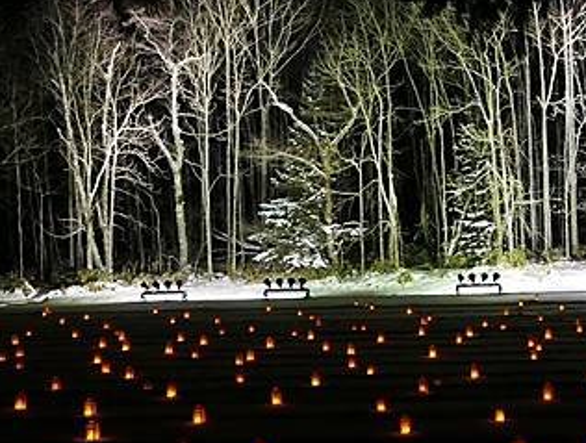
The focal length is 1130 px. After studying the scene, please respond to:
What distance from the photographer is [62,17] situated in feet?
148

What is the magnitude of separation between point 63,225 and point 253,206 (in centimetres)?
956

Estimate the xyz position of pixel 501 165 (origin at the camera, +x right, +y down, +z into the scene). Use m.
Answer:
(8.03, -2.12, 43.14)

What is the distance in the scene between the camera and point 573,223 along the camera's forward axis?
39641 millimetres

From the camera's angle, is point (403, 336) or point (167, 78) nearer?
point (403, 336)

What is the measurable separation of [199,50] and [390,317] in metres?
22.0

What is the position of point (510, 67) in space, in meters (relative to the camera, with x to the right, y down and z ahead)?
(8.41, -5.94, 43.03)

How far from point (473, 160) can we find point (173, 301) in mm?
14030

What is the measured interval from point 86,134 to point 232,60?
22.6 ft

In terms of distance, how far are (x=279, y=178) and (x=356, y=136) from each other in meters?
6.55

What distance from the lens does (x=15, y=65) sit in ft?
164

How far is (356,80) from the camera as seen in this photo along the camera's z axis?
144ft

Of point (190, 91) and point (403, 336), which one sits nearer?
point (403, 336)

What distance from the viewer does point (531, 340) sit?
19.7 metres

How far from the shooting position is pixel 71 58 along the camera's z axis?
45.1 m

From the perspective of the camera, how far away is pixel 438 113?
44.2 metres

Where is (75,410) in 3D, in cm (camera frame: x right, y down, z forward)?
(-258, 224, 1395)

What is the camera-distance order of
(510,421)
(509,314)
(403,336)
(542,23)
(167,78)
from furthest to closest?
(167,78)
(542,23)
(509,314)
(403,336)
(510,421)

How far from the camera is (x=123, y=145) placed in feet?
154

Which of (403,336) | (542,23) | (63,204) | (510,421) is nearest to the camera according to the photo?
(510,421)

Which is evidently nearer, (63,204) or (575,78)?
(575,78)

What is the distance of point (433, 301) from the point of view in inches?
1263

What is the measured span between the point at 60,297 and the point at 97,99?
10.6m
